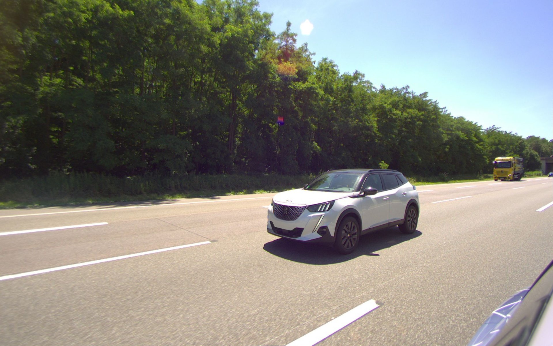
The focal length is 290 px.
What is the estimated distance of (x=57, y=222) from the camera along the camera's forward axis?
8325 millimetres

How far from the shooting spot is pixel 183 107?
946 inches

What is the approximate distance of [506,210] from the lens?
10462mm

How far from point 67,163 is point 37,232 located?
53.6ft

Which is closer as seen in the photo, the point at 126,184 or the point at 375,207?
the point at 375,207

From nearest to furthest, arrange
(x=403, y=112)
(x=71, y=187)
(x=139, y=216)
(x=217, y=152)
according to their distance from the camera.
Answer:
(x=139, y=216)
(x=71, y=187)
(x=217, y=152)
(x=403, y=112)

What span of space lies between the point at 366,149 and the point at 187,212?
106 feet

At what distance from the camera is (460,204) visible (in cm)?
1255

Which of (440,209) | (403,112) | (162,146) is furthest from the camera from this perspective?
(403,112)

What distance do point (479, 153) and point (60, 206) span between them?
76.1m

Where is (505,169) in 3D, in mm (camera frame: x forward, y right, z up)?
(47481, 38635, -35)

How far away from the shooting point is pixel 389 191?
6.26 m

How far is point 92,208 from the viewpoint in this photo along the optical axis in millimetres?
11331

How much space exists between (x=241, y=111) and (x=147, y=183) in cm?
1286

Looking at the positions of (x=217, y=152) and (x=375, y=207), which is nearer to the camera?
(x=375, y=207)

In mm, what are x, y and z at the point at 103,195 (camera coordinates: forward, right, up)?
(15346, -9096, -1347)

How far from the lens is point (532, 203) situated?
12.6 meters

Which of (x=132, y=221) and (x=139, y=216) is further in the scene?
(x=139, y=216)

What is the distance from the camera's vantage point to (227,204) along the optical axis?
12.5 meters

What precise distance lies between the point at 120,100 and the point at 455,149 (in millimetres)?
57023

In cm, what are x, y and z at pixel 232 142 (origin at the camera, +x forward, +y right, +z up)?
(2745, -383, 256)

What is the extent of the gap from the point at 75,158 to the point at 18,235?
16.3 meters

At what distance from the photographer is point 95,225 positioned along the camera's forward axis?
305 inches
